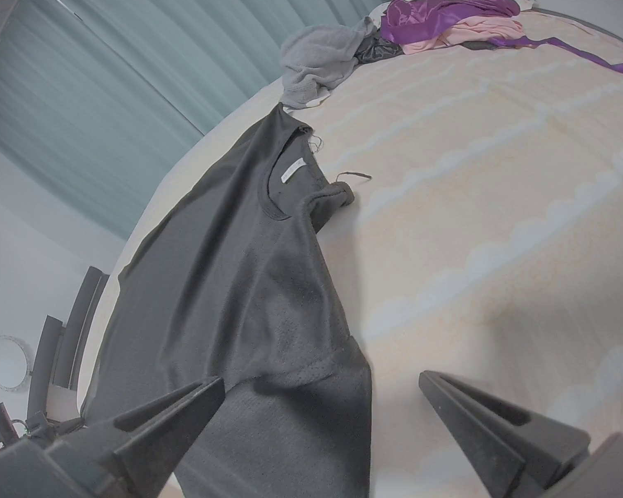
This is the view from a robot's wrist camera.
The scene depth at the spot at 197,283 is 0.21 m.
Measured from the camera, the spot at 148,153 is 1.41 m away.
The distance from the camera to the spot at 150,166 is 1.49 m.
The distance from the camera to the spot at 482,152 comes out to 0.12 m.
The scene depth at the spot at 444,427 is 0.06 m.
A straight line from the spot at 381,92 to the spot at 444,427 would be 0.34 m long.
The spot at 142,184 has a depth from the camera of 1.60 m.
